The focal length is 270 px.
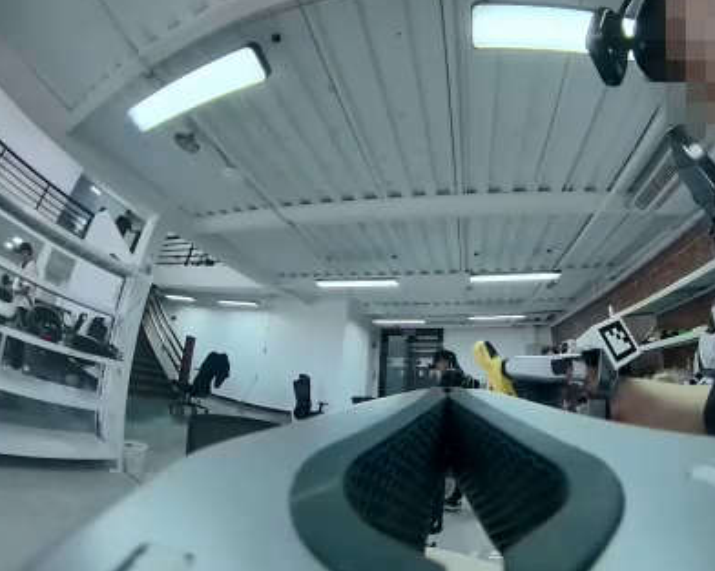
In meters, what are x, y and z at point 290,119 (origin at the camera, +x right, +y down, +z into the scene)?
(-0.547, -1.186, 1.867)

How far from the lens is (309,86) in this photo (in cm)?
157.0

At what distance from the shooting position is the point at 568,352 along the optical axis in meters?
0.308

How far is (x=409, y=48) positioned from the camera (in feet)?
3.899

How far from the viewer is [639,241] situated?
7.618ft

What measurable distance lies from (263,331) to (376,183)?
402.9cm

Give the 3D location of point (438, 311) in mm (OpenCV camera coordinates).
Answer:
(1379, 465, 4640)

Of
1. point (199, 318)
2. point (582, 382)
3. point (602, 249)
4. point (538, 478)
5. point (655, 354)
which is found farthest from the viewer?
point (199, 318)

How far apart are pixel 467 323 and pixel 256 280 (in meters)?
3.748

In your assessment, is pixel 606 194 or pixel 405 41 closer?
pixel 405 41

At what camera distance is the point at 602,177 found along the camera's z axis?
5.364 feet

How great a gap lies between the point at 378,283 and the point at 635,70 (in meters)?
3.501

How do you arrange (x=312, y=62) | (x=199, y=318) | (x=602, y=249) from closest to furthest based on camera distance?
1. (x=312, y=62)
2. (x=602, y=249)
3. (x=199, y=318)

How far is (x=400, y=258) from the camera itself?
3915mm

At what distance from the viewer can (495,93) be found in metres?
1.300

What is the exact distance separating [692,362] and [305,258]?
505.9cm

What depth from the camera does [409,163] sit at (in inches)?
82.42

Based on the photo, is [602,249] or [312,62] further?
[602,249]

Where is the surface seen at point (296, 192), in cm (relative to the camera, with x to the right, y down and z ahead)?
(-64.4, -92.0, 276.9)

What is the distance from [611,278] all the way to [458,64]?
388.7 centimetres

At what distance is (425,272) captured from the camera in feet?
14.034

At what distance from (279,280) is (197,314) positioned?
2.448 metres

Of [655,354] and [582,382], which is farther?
[655,354]
